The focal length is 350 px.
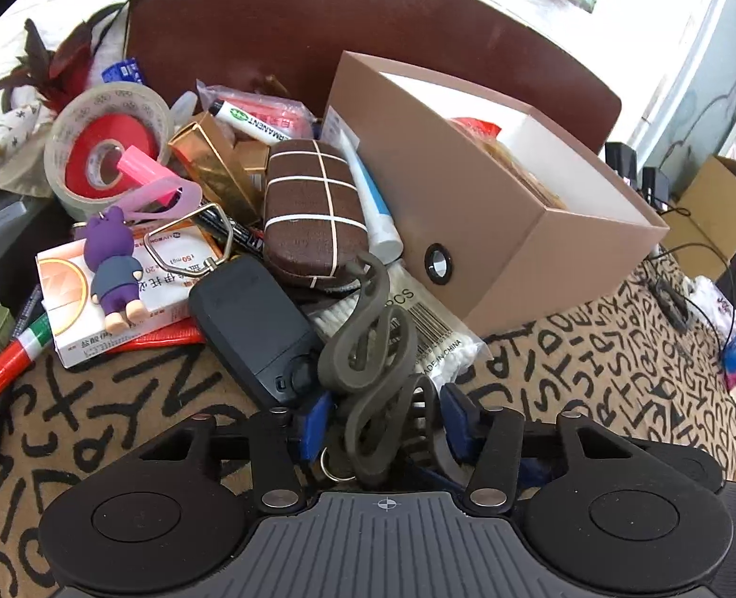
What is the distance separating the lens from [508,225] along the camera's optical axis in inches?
6.39

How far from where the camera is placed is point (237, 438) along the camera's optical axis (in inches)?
3.41

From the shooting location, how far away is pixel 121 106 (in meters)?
0.17

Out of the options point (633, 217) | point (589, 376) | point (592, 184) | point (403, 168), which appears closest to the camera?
point (403, 168)

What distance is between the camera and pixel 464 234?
189 mm

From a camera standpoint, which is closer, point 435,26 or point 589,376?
point 589,376

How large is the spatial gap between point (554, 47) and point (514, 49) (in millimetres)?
87

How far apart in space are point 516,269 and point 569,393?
4.89 inches

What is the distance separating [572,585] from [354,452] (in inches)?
3.73

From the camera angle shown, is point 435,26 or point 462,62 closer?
point 435,26

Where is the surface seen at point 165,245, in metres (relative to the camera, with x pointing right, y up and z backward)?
(-0.118, 0.032, -0.180)

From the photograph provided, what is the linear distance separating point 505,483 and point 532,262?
5.53 inches

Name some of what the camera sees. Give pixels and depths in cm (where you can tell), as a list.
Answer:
- tape roll (81, 127)
- strap (370, 340): 14.4 cm
- gold box (214, 165): 18.6 cm

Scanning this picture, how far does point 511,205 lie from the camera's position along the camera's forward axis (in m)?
0.16

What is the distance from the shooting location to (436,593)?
0.04 metres

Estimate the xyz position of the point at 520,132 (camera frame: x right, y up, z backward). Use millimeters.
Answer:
(215, 240, -432)

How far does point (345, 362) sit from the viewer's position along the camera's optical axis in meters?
0.13

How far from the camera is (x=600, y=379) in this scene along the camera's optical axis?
0.25 metres
